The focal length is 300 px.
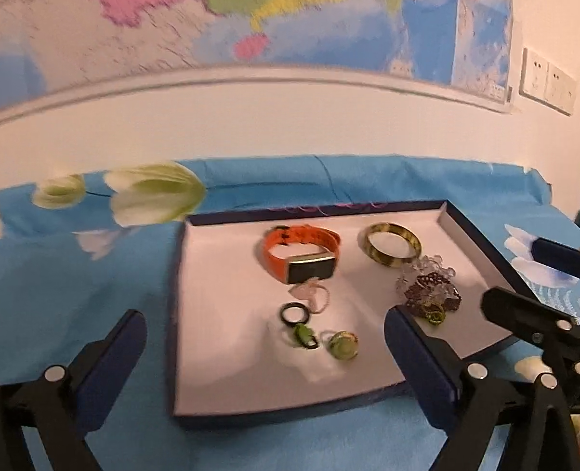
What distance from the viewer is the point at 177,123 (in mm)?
304

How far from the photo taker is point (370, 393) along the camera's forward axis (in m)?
0.14

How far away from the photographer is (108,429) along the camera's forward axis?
126 mm

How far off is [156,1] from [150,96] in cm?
11.2

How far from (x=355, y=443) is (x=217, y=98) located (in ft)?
1.11

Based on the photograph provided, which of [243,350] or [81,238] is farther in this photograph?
[81,238]

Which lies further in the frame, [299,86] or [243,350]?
[299,86]

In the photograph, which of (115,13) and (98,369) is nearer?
(98,369)

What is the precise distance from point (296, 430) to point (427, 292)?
6.10 inches

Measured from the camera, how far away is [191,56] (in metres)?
0.26

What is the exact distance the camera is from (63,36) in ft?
0.66

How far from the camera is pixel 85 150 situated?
29.0 centimetres

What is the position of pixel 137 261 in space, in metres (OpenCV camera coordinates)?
(-0.138, 0.024, 0.243)

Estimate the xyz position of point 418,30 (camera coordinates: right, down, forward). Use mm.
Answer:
(170, -255, 283)

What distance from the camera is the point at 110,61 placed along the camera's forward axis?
240 mm

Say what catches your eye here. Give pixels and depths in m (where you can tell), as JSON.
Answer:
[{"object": "green-stone ring", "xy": [343, 345]}, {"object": "green charm", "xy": [303, 335], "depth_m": 0.197}, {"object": "black ring", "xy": [292, 314]}, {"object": "blue cloth", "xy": [20, 301], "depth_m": 0.183}]

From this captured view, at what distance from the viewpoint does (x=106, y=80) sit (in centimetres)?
25.2

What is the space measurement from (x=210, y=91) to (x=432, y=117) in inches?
11.74
